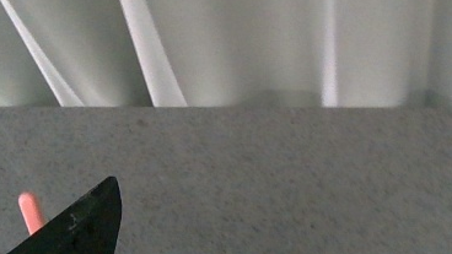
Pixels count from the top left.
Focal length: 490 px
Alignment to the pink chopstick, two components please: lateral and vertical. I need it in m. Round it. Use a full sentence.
For the TCP to aim directly at the pink chopstick, the required in-plane correction is 0.13m to the left and 0.11m down.

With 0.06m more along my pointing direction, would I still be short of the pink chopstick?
Yes

